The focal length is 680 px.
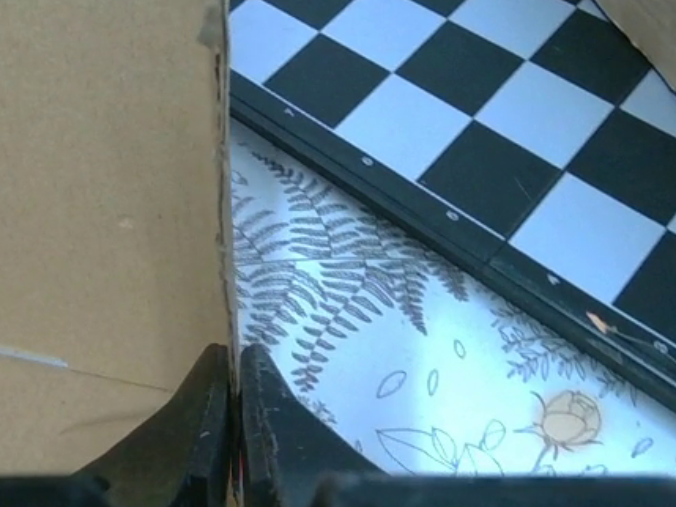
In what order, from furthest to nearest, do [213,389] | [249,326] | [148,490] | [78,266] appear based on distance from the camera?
[249,326] > [78,266] > [213,389] > [148,490]

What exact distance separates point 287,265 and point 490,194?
0.240ft

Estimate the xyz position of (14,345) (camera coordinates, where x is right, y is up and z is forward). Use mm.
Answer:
(-109, -31, 217)

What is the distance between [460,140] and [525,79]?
0.124ft

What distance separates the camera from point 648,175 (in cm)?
24.5

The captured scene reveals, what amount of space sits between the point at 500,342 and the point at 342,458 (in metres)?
0.16

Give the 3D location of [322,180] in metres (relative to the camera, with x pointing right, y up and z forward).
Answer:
(-0.007, 0.028, 0.264)

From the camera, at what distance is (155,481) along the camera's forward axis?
2.90 inches

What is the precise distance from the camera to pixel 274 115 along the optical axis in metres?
0.25

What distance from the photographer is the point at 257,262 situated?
0.25 metres

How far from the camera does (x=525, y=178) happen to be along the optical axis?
9.56 inches

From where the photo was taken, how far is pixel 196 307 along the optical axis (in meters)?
0.19

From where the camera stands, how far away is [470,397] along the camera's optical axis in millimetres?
225

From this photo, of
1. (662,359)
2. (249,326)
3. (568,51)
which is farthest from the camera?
(568,51)

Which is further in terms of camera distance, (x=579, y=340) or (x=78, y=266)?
(x=579, y=340)

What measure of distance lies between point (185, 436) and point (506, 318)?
0.17 meters

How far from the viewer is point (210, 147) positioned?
158mm

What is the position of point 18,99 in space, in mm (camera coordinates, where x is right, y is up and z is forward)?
(-76, 37, 154)

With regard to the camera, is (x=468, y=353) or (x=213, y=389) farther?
(x=468, y=353)

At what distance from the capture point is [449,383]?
0.745 feet

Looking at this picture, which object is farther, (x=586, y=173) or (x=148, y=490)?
(x=586, y=173)

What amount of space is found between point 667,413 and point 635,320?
0.03 metres

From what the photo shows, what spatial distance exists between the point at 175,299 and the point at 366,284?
0.250ft
